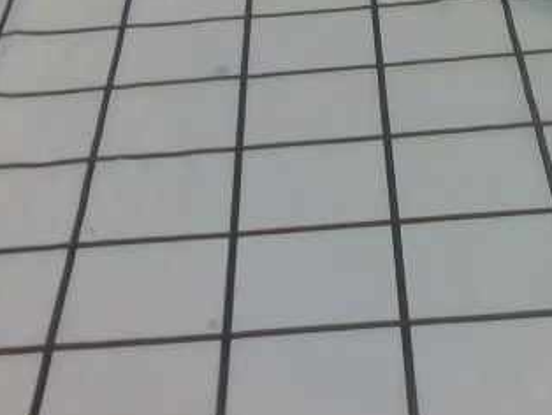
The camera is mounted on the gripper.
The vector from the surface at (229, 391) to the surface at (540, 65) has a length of 16.2 cm.
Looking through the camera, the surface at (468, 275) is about 29.2 cm away.
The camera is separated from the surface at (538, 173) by 31.8 cm.
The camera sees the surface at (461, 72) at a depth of 36.1 cm.
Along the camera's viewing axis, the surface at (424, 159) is 33.1 cm out.
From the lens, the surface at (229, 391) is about 27.5 cm away.
